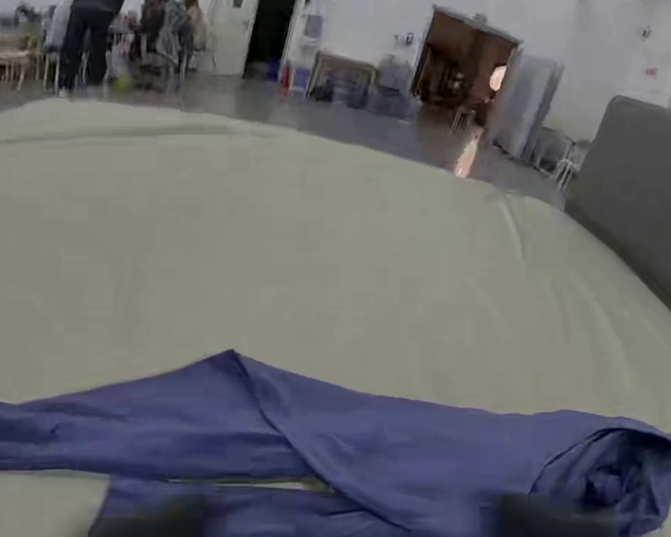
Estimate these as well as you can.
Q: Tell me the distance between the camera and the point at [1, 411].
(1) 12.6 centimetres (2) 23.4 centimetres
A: 2
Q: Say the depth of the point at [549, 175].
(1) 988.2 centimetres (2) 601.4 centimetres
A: 2
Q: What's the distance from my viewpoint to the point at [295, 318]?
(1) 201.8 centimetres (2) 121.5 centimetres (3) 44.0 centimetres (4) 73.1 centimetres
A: 3
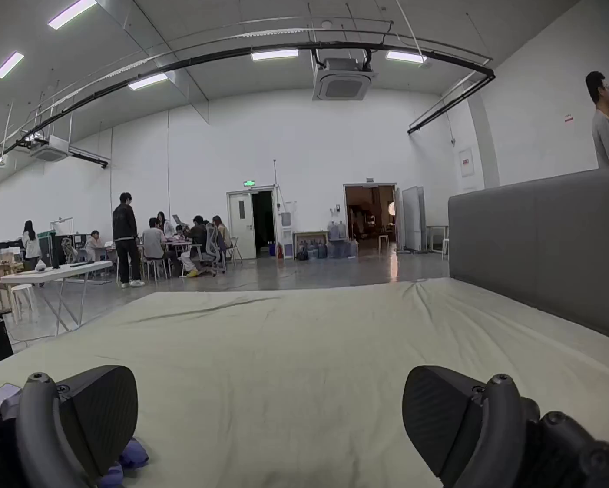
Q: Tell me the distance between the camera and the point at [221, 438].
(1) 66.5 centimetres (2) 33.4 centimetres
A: 2
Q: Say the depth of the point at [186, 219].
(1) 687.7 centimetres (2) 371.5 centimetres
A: 1
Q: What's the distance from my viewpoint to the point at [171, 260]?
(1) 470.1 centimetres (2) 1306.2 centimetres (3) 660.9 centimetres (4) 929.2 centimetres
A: 1
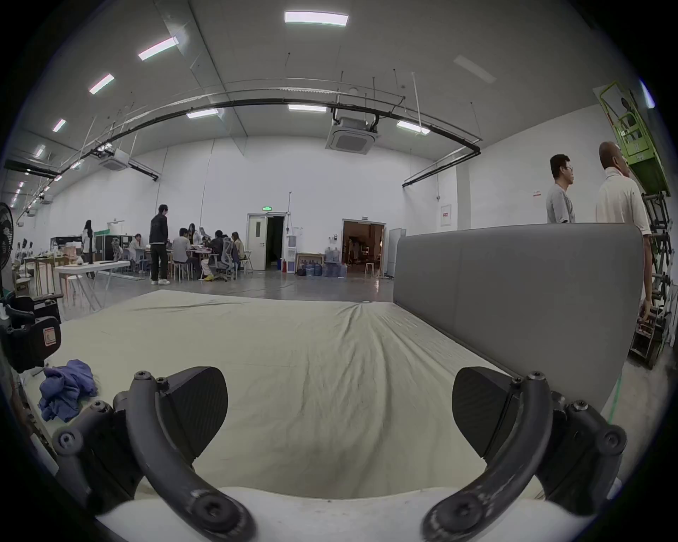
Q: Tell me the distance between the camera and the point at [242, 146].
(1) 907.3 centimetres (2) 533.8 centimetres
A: 2
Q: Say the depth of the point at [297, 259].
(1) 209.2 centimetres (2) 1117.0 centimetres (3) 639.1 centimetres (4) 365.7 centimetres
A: 3
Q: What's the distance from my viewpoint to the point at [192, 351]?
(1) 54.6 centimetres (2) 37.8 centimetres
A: 1
